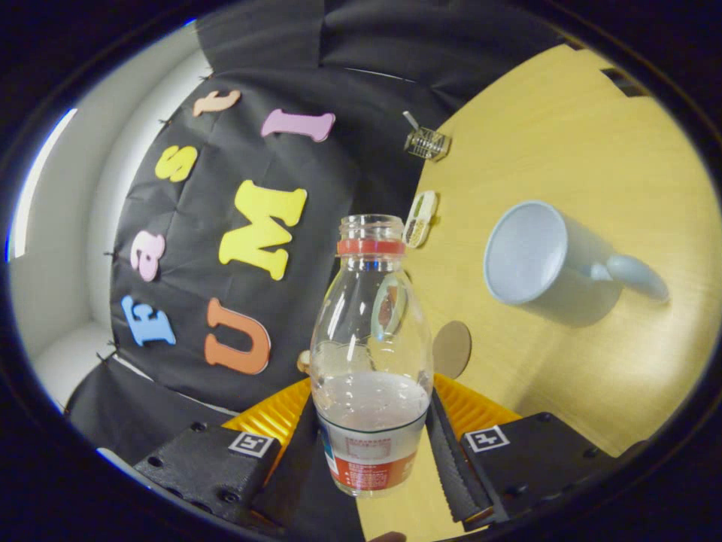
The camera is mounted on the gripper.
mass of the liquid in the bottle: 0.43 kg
**how far apart pixel (214, 222) and pixel (240, 208)
Measure in centimetres. Write numbers in words.**
Twelve centimetres.

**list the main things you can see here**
a clear bottle, a pale blue mug, colourful letters on black cloth, a round brown disc, a small metal basket-like item, a wooden table and the gripper's fingers.

**What is the direct line distance between the point located at (420, 219) and the round brown coaster located at (453, 347)? Measure in centimetres. Write numbers in words.**
Thirty-eight centimetres.

**Quick one: depth of the round brown coaster located at (453, 347)? Measure in centimetres. Write numbers in words.**
Thirty-one centimetres.

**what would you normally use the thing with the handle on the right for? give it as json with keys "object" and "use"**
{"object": "mug", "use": "drinking hot drinks like tea or coffee"}

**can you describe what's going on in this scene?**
a gripper with orange and black fingers is around a clear bottle that has some liquid in it, seen through a round fisheye view. to the right is a light wooden table with a pale blue mug and a few small items on it. to the left, colourful letters are laid out on black cloth.

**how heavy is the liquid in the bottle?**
0.43 kg

